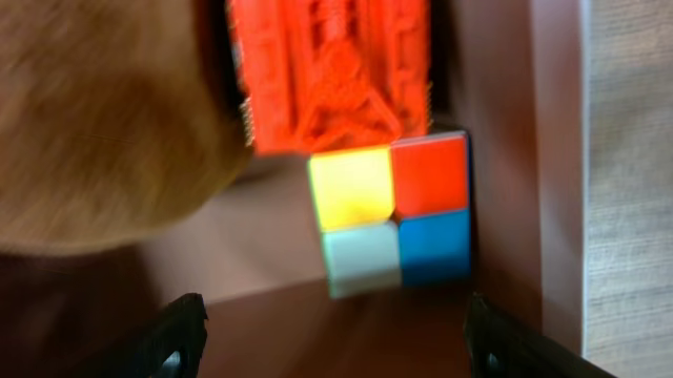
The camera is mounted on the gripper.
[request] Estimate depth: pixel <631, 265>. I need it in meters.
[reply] 0.184 meters
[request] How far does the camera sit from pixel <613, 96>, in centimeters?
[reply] 15.9 centimeters
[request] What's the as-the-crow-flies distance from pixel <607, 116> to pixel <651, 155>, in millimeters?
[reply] 34 millimeters
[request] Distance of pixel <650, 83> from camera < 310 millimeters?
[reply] yes
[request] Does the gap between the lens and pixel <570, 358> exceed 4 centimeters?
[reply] yes
